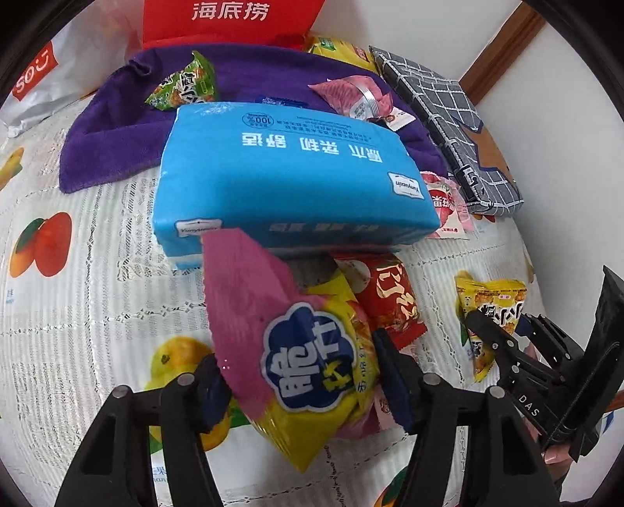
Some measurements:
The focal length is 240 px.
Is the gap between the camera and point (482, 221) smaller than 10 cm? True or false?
False
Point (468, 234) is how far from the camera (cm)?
Roughly 23.2 cm
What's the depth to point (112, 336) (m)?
Roughly 0.099 m
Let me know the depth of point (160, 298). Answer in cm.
Roughly 11.7 cm
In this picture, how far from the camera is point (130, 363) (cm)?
Roughly 9.8 cm
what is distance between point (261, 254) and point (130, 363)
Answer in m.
Roughly 0.099 m
